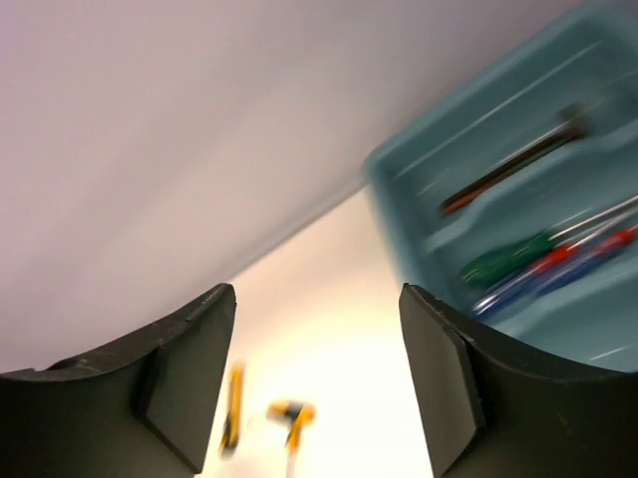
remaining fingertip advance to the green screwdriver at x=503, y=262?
0.163 meters
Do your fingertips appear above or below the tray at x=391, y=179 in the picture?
Below
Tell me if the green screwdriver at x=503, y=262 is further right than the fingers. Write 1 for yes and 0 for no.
1
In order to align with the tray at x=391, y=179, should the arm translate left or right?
Right
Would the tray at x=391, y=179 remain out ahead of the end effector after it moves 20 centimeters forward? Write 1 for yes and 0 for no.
1
